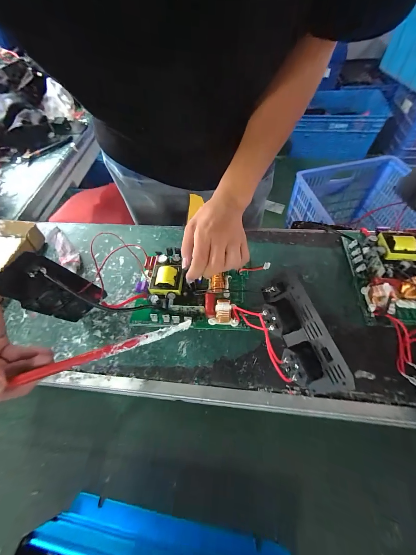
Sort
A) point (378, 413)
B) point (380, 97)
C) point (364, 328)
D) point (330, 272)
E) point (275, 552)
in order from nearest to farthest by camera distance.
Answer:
point (275, 552) < point (378, 413) < point (364, 328) < point (330, 272) < point (380, 97)

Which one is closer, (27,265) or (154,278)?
(27,265)

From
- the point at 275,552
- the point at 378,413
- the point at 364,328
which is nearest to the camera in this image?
the point at 275,552

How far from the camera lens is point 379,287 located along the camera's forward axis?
11.80 inches

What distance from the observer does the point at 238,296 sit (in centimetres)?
34.6

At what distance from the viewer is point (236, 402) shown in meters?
0.27

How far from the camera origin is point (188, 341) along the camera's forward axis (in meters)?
0.31

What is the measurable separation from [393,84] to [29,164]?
2.16 metres

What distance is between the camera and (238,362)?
29.1 cm

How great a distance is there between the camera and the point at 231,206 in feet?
1.09

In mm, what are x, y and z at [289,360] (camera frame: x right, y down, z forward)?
(91, 92, 254)

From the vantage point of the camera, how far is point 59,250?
15.78 inches

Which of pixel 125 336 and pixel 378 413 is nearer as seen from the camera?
pixel 378 413

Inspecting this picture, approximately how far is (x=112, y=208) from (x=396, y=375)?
3.974 feet

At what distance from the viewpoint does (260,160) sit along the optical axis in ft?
1.06

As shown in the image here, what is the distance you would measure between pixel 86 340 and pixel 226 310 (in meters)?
0.20

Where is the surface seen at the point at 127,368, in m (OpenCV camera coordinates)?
(-0.105, 0.118, 0.298)

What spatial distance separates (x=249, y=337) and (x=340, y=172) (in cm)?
108.0

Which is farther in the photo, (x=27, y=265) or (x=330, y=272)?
(x=330, y=272)

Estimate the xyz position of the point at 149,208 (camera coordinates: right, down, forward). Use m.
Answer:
(-0.151, -0.178, 0.587)

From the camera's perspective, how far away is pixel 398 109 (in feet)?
4.93

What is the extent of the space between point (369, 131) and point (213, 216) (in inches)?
71.14

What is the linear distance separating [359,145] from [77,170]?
174.8 cm
